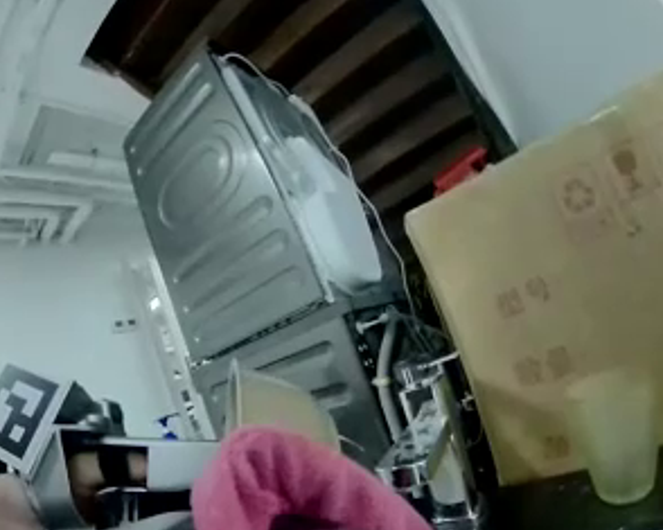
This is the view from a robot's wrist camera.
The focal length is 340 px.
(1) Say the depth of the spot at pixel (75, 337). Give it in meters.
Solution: Roughly 1.761 m.
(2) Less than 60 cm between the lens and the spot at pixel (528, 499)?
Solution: yes
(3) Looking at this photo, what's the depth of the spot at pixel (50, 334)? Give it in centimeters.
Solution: 162.3 cm from the camera.
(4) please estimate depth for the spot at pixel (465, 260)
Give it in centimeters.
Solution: Estimated at 36.3 cm.
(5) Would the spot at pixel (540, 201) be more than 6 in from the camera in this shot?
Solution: yes
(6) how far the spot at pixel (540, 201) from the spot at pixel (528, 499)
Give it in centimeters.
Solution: About 28.6 cm, straight-line.
